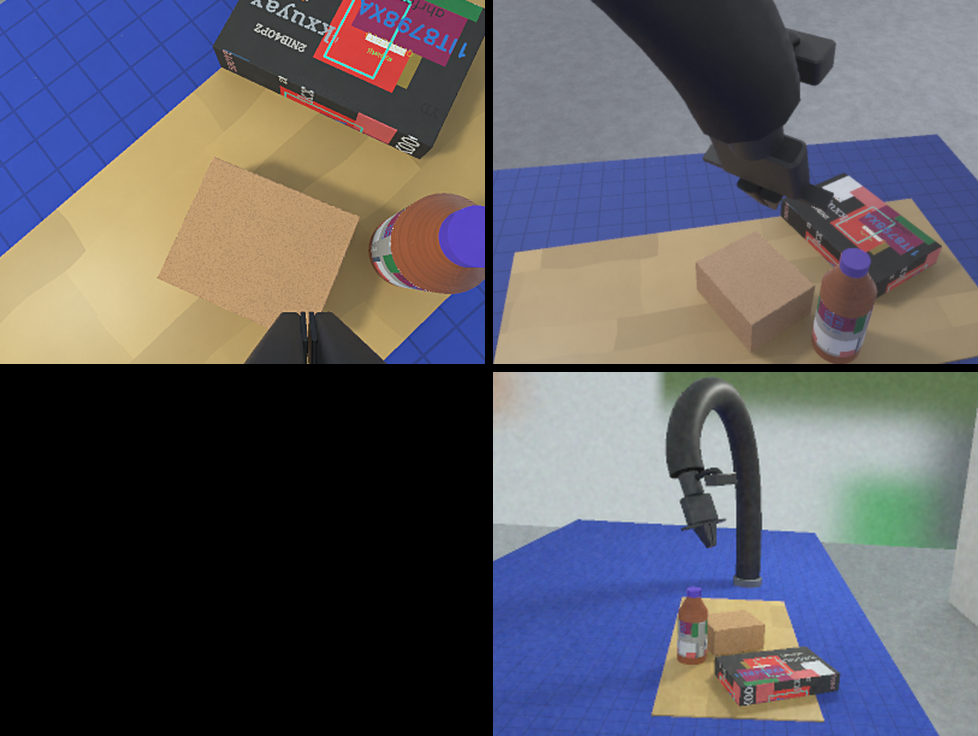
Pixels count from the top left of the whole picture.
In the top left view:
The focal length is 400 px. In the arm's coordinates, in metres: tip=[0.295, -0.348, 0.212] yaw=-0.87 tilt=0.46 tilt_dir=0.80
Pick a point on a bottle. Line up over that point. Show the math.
Bottle: pixel (439, 245)
Where the gripper would land: (305, 298)
Offset right in the picture ≈ 0.070 m
Offset up in the picture ≈ 0.032 m
Picture right, in the arm's axes = (cos(yaw), sin(yaw)) = (cos(-0.87), sin(-0.87)) = (0.645, -0.764)
Picture up, in the arm's axes = (-sin(yaw), cos(yaw)) = (0.764, 0.645)
Move = offset right * picture right + offset up * picture up = 0.070 * (0.645, -0.764) + 0.032 * (0.764, 0.645) = (0.070, -0.033) m
Goal = tip + move = (0.295, -0.348) + (0.070, -0.033) = (0.365, -0.381) m
Distance to move = sqrt(0.070^2 + (-0.033)^2) = 0.077 m
Lined up to begin with (within 0.02 m)? 0.077 >= 0.02, so no
